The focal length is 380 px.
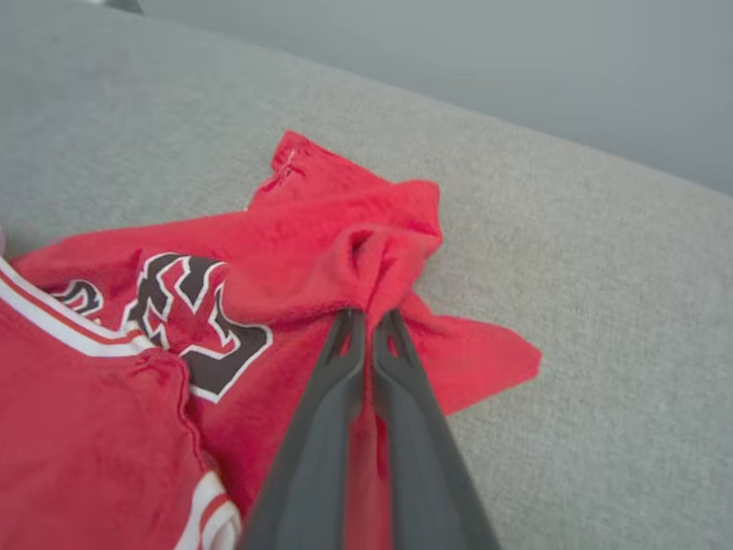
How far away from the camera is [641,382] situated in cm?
19.3

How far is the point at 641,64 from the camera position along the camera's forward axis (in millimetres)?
359

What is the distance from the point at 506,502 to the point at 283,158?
0.735ft

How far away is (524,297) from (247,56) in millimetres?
293

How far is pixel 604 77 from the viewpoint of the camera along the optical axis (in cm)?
38.6

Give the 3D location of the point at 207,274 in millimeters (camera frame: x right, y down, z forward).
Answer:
(-73, 0, 170)

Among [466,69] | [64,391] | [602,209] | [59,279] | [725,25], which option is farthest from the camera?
[466,69]

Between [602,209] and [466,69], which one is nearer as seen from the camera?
[602,209]

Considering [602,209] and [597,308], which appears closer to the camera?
[597,308]

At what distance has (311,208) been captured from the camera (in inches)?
8.07

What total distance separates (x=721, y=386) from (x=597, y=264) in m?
0.086

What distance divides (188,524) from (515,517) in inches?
5.36

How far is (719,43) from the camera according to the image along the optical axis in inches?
12.44

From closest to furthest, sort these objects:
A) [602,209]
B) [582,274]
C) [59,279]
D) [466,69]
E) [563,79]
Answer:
[59,279] < [582,274] < [602,209] < [563,79] < [466,69]

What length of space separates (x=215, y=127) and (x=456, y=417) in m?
0.244

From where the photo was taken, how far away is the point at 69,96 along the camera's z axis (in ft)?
0.901

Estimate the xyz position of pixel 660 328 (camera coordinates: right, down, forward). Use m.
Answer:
(0.162, 0.030, 0.208)

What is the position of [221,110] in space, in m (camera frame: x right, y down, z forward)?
(-0.107, -0.121, 0.272)

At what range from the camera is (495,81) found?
1.459 feet

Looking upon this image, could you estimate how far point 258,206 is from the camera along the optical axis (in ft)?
0.739

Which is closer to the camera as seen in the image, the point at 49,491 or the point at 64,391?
the point at 49,491

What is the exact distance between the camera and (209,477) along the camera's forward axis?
0.460 ft
